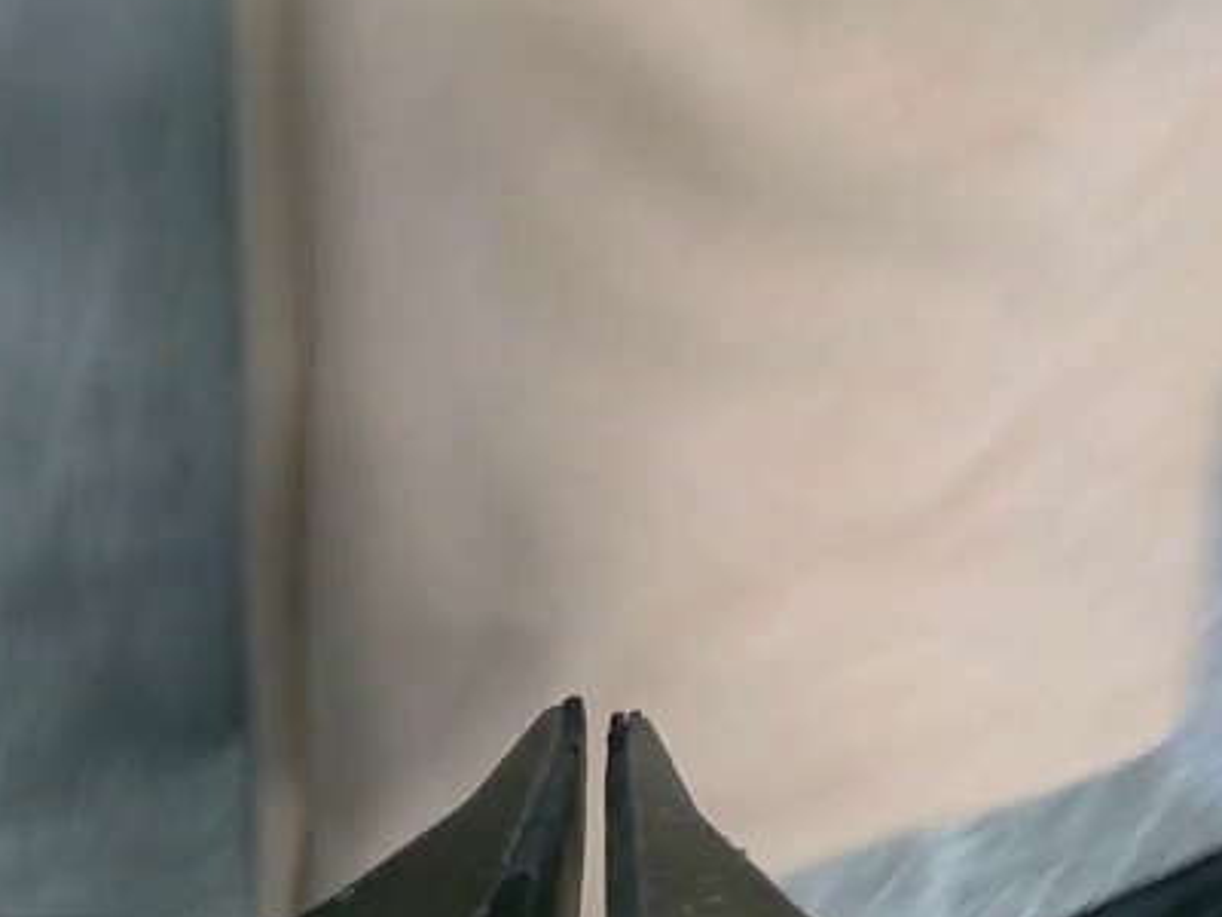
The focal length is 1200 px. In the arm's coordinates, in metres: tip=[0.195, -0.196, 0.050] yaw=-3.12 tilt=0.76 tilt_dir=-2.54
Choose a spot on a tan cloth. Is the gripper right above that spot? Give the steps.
Tan cloth: pixel (774, 249)
Spot straight below the gripper: (431, 608)
Offset right in the picture ≈ 0.063 m
Offset up in the picture ≈ 0.046 m
Picture right, in the arm's axes = (cos(yaw), sin(yaw)) = (cos(-3.12), sin(-3.12)) = (-1.000, -0.022)
Picture up, in the arm's axes = (-sin(yaw), cos(yaw)) = (0.022, -1.000)
Move = offset right × picture right + offset up × picture up = 0.063 × (-1.000, -0.022) + 0.046 × (0.022, -1.000) = (-0.062, -0.047) m
New position = tip + move = (0.195, -0.196) + (-0.062, -0.047) = (0.133, -0.243) m
Length of the move = √((-0.062)² + (-0.047)²) = 0.078 m
Lined up (within 0.02 m)? 0.078 ≥ 0.02, so no
